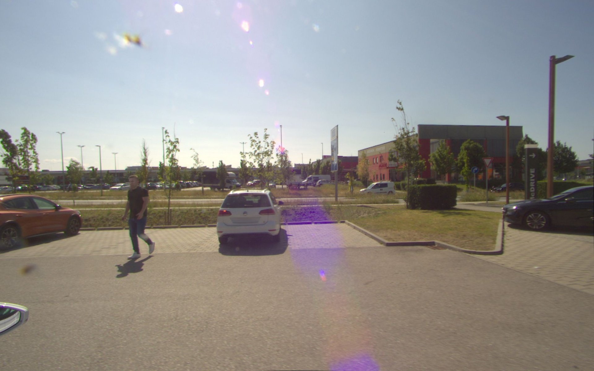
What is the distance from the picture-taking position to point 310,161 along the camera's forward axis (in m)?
51.2

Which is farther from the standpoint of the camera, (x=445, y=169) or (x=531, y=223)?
(x=445, y=169)

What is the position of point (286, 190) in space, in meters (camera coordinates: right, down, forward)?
(-1.66, -0.10, 46.81)

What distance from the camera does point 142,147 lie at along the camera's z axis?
2507 cm

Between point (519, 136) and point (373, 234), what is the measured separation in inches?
2724

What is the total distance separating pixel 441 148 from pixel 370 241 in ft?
160

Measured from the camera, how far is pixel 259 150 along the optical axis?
16819mm

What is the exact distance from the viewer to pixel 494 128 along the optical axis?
61.0 meters

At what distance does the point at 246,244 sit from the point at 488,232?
23.8 ft

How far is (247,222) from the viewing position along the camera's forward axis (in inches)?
305

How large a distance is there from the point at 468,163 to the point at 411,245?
42.4 metres

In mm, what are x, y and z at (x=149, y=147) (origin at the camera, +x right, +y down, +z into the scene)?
(-12305, -3503, 25240)

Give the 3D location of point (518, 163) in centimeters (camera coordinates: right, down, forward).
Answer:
(4013, -477, 5498)

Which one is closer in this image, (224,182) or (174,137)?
(174,137)

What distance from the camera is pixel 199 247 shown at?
8.14 m

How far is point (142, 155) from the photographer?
25044 mm

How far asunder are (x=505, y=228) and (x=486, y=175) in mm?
59201

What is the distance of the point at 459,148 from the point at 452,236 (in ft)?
192

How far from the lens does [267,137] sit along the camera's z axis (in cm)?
1694

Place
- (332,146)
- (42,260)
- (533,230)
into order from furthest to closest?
(332,146) > (533,230) > (42,260)

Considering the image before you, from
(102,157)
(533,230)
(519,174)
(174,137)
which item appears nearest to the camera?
(533,230)

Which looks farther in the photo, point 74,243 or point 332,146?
point 332,146

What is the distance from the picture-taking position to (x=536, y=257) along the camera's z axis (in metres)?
6.42
